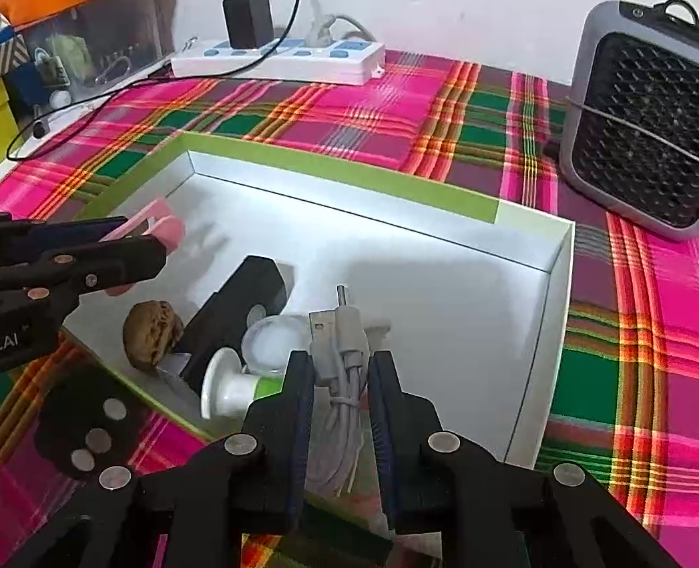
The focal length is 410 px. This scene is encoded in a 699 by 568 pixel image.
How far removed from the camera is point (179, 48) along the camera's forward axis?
1.760 ft

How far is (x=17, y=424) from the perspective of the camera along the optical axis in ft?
0.48

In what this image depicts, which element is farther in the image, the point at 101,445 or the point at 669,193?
the point at 669,193

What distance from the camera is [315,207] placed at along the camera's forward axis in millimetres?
235

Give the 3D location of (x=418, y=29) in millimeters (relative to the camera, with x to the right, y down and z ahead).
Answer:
(83, -295, 409)

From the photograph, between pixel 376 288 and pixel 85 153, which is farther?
pixel 85 153

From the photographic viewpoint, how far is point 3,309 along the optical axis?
8.1 centimetres

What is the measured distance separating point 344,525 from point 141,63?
62.2 centimetres

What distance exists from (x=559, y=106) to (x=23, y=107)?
691 millimetres

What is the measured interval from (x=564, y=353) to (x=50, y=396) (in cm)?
21.7

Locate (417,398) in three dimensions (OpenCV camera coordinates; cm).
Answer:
(1.7, 2.9, 9.9)

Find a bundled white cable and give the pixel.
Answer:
[339, 414]

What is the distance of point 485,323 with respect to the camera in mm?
178

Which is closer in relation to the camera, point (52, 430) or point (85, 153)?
point (52, 430)

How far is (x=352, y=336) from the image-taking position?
12.8cm

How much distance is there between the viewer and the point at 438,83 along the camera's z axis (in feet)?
1.20

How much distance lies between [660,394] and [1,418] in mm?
325

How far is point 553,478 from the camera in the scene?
0.07 m
